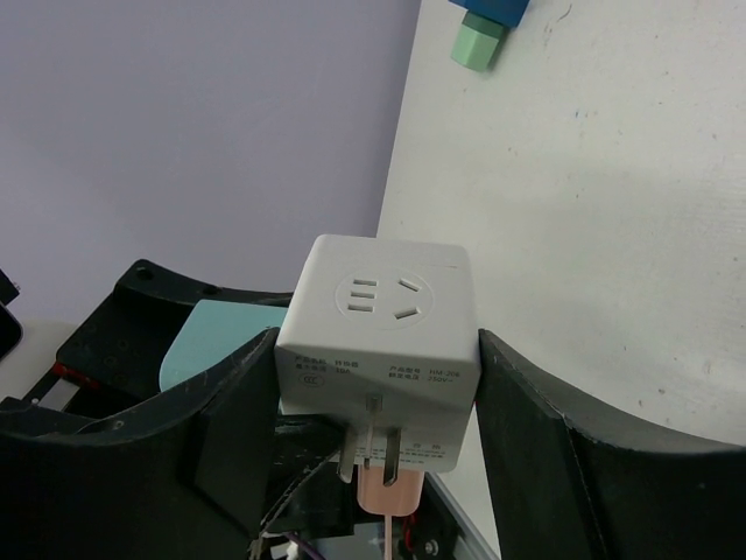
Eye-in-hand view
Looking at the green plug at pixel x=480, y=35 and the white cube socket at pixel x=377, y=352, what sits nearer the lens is the white cube socket.
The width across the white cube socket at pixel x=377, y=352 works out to 2.2 in.
